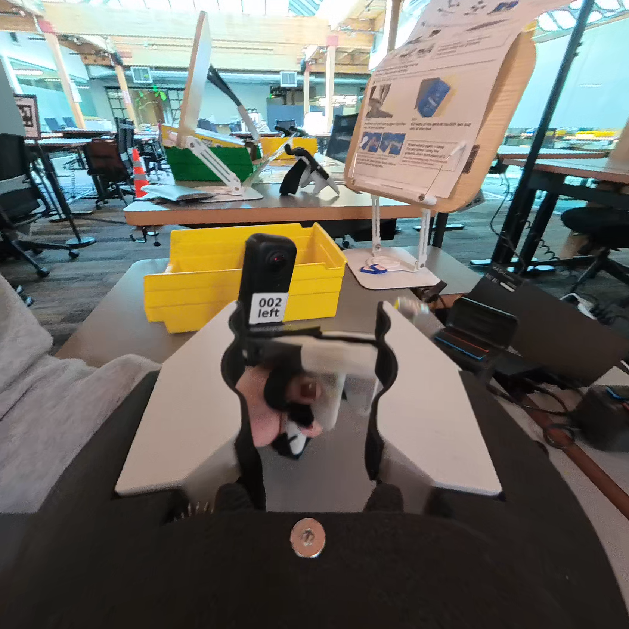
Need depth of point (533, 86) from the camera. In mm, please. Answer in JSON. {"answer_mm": 3956}
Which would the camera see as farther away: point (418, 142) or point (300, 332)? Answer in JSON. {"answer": "point (418, 142)"}
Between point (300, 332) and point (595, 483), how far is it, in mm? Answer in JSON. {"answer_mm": 303}
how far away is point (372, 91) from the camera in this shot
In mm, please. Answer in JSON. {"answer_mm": 635}
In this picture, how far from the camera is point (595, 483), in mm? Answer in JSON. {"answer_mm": 270}
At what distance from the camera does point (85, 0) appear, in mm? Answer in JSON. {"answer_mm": 5158}
